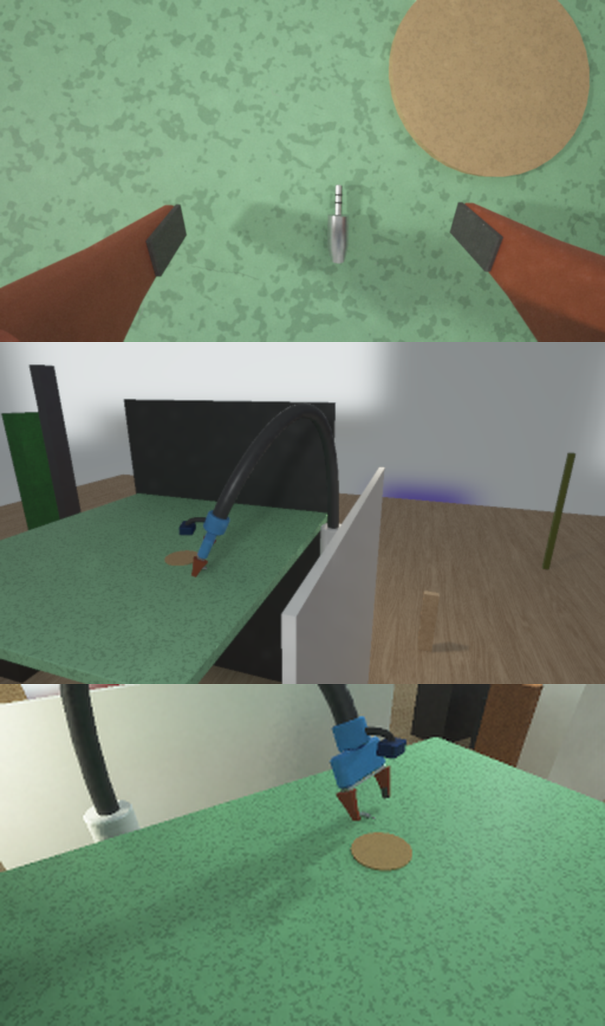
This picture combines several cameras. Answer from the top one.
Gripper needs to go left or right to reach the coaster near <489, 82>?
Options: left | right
right
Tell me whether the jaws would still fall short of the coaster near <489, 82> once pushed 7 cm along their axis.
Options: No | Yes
No
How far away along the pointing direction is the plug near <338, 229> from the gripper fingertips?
0.005 m.
